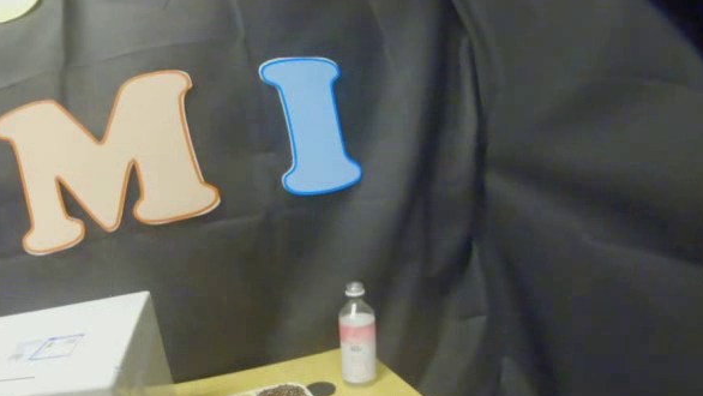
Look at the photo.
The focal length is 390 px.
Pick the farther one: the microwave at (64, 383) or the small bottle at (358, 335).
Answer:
the small bottle
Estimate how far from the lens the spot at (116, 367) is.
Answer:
about 22.5 centimeters
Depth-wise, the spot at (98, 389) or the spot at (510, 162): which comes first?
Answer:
the spot at (98, 389)
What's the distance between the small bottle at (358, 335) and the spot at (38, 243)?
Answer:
about 57.8 centimeters
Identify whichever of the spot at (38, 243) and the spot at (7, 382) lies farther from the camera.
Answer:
the spot at (38, 243)
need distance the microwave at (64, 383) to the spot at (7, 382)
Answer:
about 6.4 centimeters
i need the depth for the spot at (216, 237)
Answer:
about 62.3 centimeters
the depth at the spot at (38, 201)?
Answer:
about 48.9 centimeters
